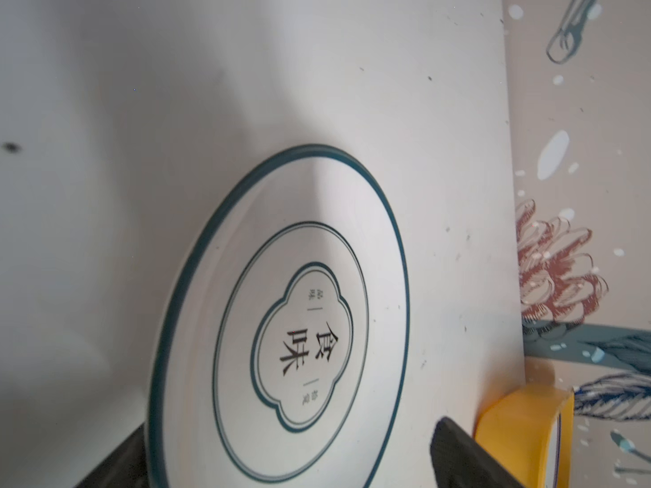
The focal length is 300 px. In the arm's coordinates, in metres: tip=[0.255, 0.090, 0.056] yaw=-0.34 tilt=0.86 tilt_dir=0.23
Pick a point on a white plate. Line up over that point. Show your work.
White plate: at (278, 370)
Going straight down, the gripper lands at: (226, 392)
Offset right in the image ≈ 0.029 m
Offset up in the image ≈ 0.000 m
Image right, in the arm's axes = (cos(yaw), sin(yaw)) = (cos(-0.34), sin(-0.34)) = (0.943, -0.333)
Image up, in the arm's axes = (-sin(yaw), cos(yaw)) = (0.333, 0.943)
Move = offset right × image right + offset up × image up = 0.029 × (0.943, -0.333) + 0.000 × (0.333, 0.943) = (0.027, -0.010) m
Goal = tip + move = (0.255, 0.090) + (0.027, -0.010) = (0.282, 0.080) m
Distance to move = √(0.027² + (-0.010)²) = 0.029 m
Lined up before moving (within 0.02 m)? 0.029 ≥ 0.02, so no
